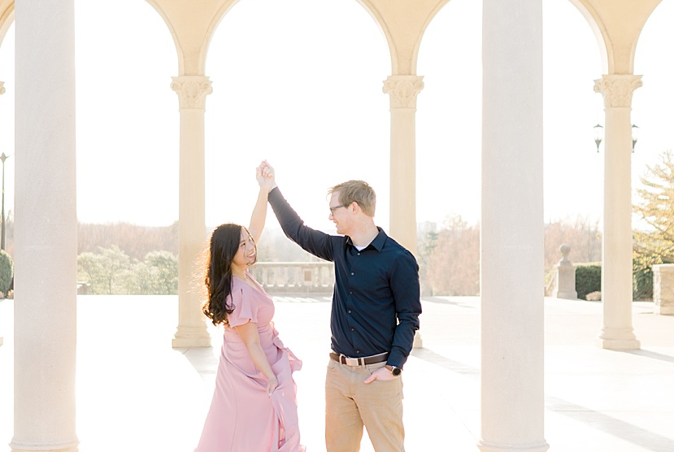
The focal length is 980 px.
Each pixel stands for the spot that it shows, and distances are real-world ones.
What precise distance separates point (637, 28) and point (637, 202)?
1055 cm

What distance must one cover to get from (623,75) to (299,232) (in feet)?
31.8

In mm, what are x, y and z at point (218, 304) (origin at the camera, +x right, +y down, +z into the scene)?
(-617, 404, 5122)

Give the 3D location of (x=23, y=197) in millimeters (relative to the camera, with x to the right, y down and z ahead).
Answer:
(-2000, -178, 6207)

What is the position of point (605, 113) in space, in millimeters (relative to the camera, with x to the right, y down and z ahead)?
(3764, -1587, 13841)

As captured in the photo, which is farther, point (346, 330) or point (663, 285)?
point (663, 285)

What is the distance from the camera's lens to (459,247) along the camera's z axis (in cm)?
4303

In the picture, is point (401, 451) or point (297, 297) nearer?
point (401, 451)

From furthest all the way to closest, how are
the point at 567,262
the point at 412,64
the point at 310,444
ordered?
the point at 567,262 > the point at 412,64 > the point at 310,444

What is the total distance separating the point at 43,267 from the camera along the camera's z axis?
20.5ft

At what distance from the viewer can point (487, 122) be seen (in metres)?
6.39

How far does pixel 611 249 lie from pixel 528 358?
7628 mm

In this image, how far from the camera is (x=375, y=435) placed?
5071mm

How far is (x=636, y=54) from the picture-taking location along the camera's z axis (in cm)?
1404

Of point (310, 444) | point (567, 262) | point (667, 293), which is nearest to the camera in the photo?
point (310, 444)

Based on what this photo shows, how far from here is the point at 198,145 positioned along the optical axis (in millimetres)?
13465

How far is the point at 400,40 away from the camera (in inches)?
550

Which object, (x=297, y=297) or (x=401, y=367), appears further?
(x=297, y=297)

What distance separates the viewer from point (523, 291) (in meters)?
6.35

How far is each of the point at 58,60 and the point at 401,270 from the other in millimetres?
2773

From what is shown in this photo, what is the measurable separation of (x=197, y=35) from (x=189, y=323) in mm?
4011

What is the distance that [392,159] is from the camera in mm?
13640

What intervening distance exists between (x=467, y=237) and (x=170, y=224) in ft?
42.9
